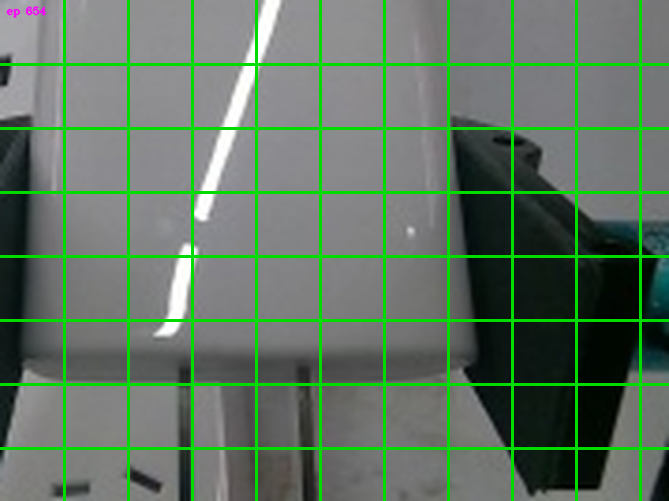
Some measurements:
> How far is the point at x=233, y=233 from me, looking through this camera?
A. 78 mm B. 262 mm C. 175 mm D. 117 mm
A. 78 mm
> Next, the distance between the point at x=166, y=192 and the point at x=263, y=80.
15 mm
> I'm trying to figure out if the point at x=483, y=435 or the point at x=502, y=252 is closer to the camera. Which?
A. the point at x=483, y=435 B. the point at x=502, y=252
B. the point at x=502, y=252
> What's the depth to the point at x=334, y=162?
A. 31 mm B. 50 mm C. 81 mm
C. 81 mm
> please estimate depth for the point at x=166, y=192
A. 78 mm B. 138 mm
A. 78 mm
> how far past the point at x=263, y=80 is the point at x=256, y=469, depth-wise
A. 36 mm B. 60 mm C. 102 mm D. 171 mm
C. 102 mm
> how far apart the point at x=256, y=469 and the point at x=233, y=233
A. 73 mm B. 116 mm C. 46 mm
B. 116 mm
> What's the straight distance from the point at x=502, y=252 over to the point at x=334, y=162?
17 mm
